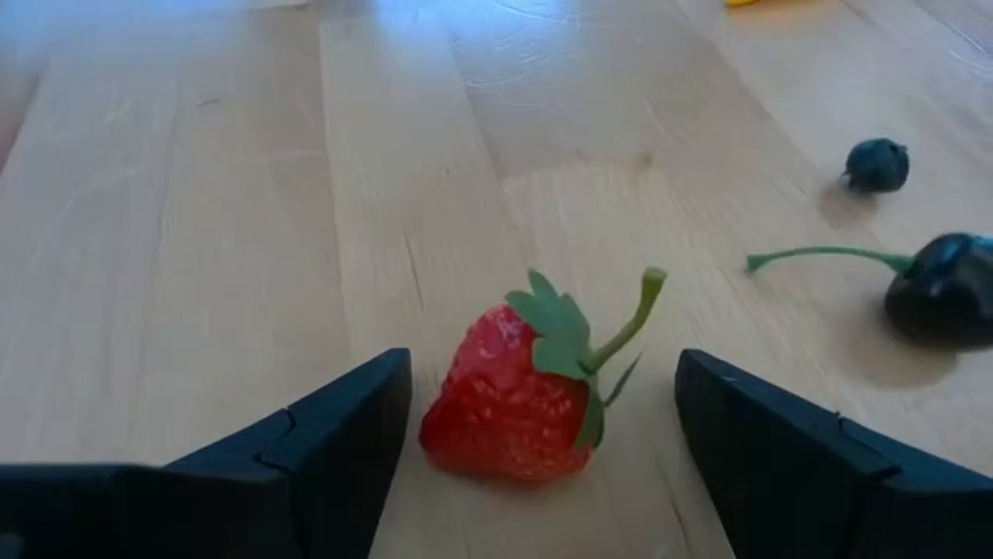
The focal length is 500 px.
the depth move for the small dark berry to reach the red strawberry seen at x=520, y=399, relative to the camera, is closer
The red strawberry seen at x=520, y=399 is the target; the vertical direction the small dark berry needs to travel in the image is down.
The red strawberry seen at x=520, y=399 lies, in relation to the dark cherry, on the left side of it in the image.
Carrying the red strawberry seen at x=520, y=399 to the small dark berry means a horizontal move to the right in the frame.
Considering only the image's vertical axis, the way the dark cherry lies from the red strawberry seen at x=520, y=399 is up.
